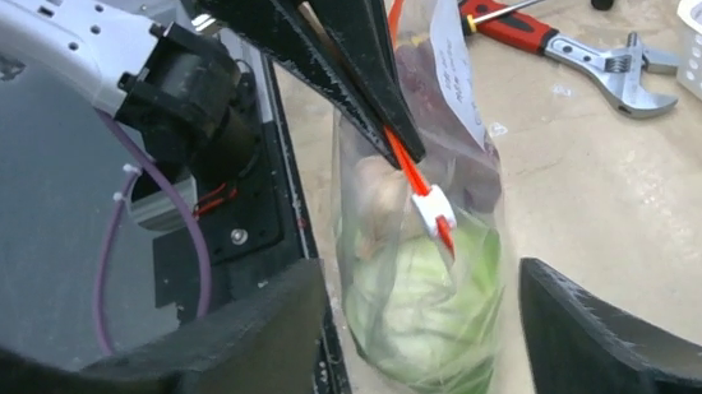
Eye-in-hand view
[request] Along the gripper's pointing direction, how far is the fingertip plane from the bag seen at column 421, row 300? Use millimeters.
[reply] 64 mm
